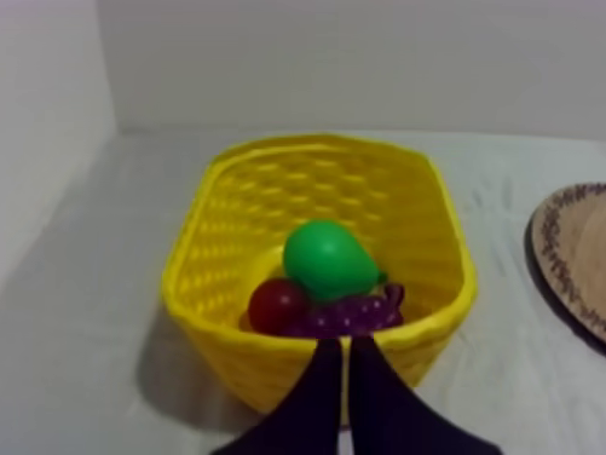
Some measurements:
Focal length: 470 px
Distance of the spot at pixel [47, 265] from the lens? That's 44.3 cm.
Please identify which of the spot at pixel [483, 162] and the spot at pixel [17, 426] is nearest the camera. The spot at pixel [17, 426] is closer to the camera.
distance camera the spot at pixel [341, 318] 30.2 cm from the camera.
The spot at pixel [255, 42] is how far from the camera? I'd estimate 59.7 cm.
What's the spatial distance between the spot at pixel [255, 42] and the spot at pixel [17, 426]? ~52.9 cm
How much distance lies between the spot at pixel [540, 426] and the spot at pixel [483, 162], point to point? Looks like 37.3 cm.
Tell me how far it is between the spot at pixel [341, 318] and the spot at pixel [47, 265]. Best guess: 32.9 cm.
